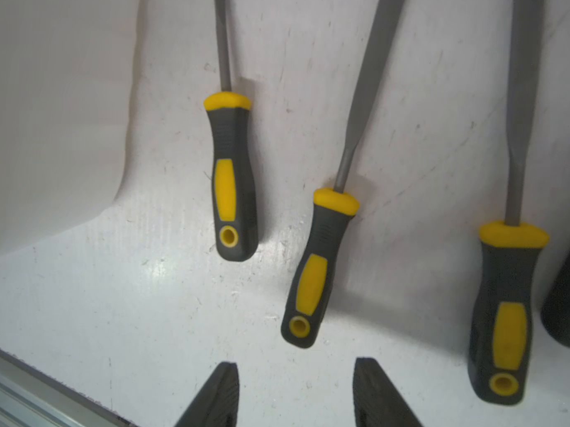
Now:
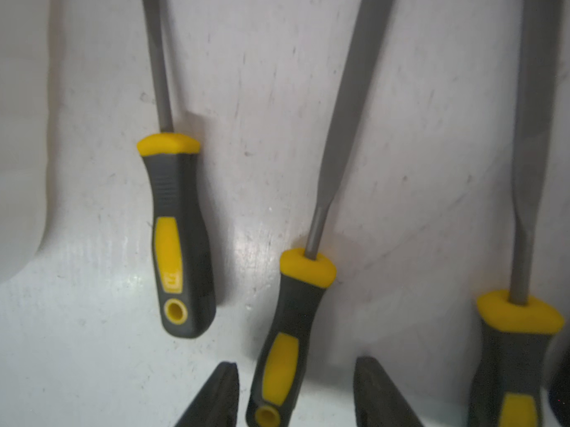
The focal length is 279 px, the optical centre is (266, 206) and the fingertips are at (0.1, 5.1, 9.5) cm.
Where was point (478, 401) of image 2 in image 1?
[478, 313]
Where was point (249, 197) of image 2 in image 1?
[289, 147]
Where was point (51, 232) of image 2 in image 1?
[125, 182]
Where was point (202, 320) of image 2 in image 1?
[248, 246]
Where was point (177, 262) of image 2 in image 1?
[232, 195]
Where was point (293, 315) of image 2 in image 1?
[323, 239]
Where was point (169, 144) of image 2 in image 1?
[230, 99]
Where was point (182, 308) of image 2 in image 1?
[234, 233]
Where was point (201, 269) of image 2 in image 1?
[250, 204]
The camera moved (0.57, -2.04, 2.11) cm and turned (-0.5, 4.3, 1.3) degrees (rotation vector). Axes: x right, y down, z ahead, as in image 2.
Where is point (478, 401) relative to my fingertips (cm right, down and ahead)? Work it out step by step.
In image 1: (478, 313)
Lens distortion: small
With the camera's turn undone = (478, 313) rotated by (0.5, -4.3, -1.3) degrees = (448, 300)
Shift in y = 300 - 401 = -101 px
Pixels from centre = 300 - 206 = 94 px
Depth = (focal length × move down - pixels from centre × move ahead) / shift = (279 × (-2.04) - 94 × 2.11) / (-101) = (-569.16 - 198.34) / (-101) = -767.5 / (-101) = 7.6 cm
Right of the camera ≈ 5.8 cm
Down from the camera ≈ 5.0 cm
From the fingertips = (right, down, depth) - fingertips = (5.8, 5.0, 7.6) - (0.1, 5.1, 9.5) = (5.7, -0.1, -1.9) cm
Between the fingers? no
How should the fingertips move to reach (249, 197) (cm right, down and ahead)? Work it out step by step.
In image 1: (289, 147)
Lens distortion: small, but non-square pixels can throw off triangulation
Depth by eye ≈ 9.0 cm
Right of the camera = (x - centre x) × depth / focal length = (249 - 266) × 9.0 / 279 = -0.5 cm
Down from the camera = (y - centre y) × depth / focal length = (197 - 206) × 9.0 / 279 = -0.3 cm
From the fingertips = (right, down, depth) - fingertips = (-0.5, -0.3, 9.0) - (0.1, 5.1, 9.5) = (-0.6, -5.4, -0.5) cm
Between the fingers? no
